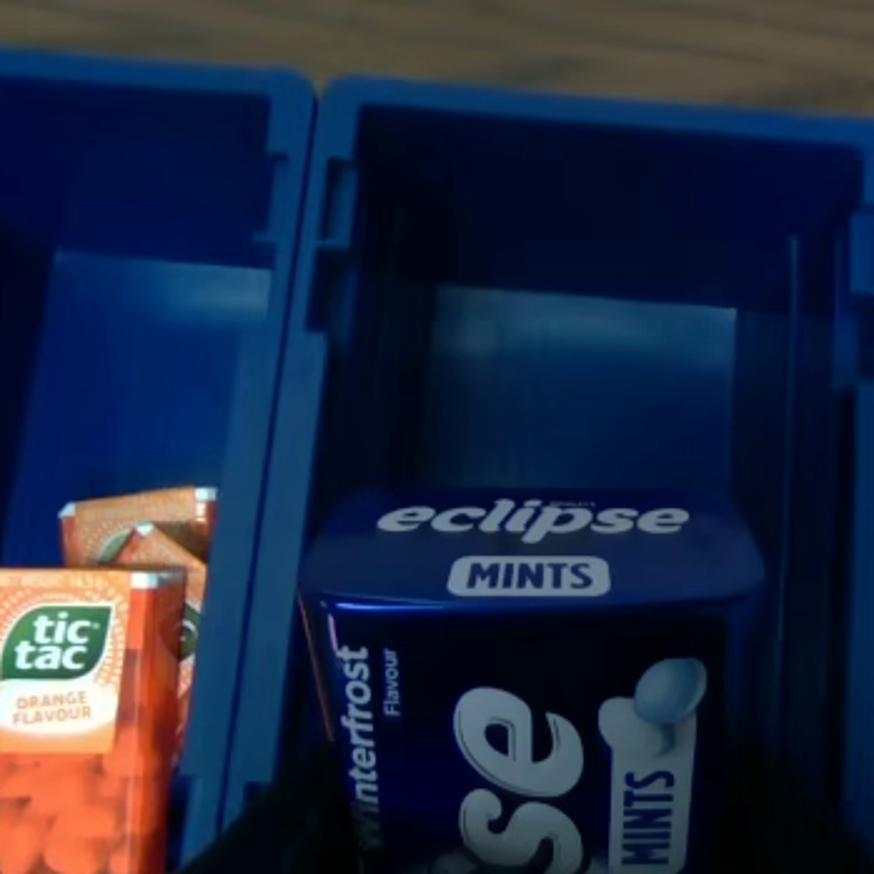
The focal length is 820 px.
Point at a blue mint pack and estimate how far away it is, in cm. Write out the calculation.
Pixel: (527, 614)
Opposite edges: (321, 696), (737, 696)
Size in the image = 737 - 321 = 416 px
True size ≈ 3.3 cm
Depth = focal length * true size / size in the image = 820 * 3.3 / 416 = 6.5 cm
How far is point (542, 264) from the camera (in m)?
0.195
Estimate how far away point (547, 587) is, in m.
0.062
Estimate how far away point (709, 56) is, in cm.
23.6
